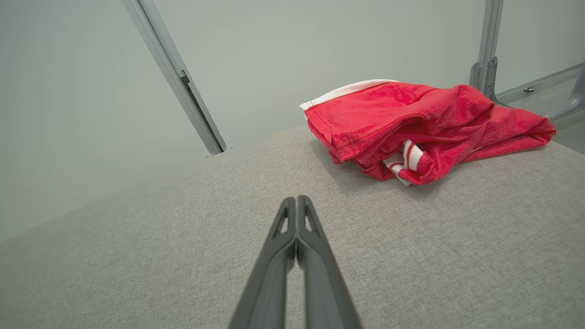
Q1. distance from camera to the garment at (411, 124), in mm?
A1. 214 mm

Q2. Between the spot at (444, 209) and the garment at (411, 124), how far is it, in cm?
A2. 8.6 cm

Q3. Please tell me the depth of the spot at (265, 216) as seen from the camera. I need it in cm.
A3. 25.4 cm

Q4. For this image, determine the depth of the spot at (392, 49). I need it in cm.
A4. 73.0 cm

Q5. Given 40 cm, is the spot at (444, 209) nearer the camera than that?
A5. yep

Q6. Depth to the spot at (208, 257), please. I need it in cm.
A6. 22.8 cm

